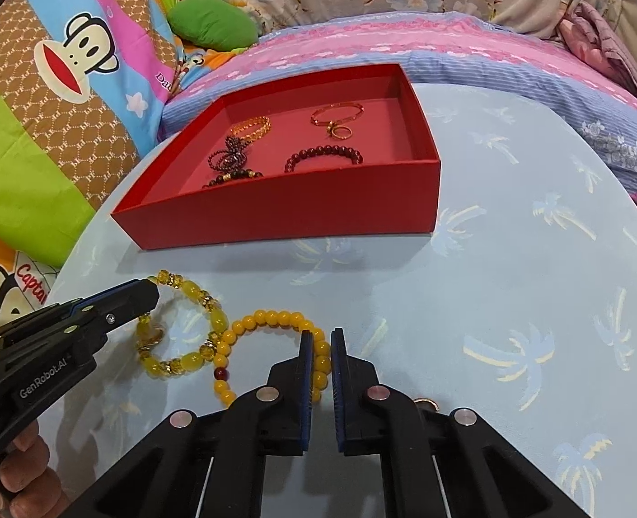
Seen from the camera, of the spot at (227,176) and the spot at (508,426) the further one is the spot at (227,176).
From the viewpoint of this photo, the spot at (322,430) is 107 millimetres away.
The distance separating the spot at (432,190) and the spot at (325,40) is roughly 671 millimetres.
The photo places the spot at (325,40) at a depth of 551 millimetres.
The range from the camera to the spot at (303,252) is 171 millimetres.
